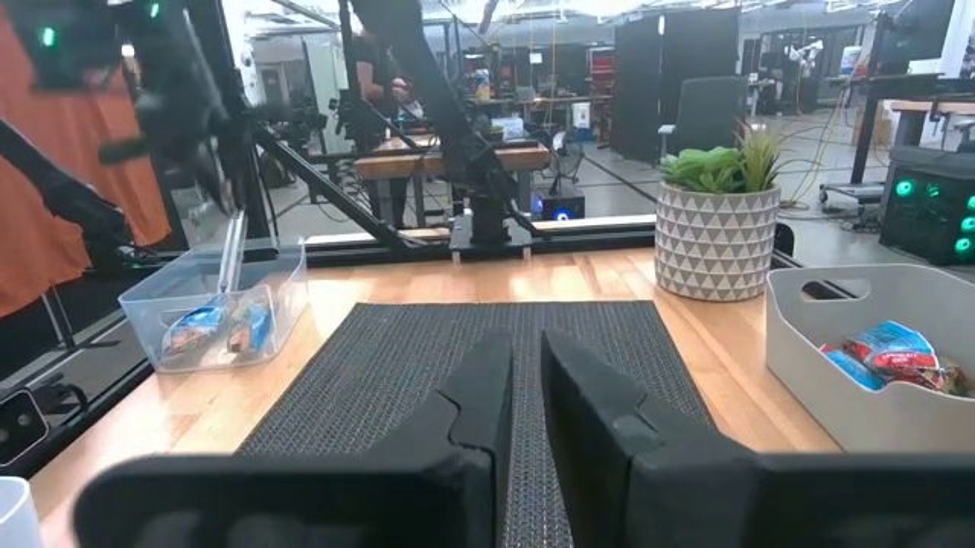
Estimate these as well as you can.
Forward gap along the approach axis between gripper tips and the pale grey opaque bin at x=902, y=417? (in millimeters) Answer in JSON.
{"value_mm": 135}
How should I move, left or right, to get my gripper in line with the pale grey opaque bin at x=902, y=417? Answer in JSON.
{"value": "right"}
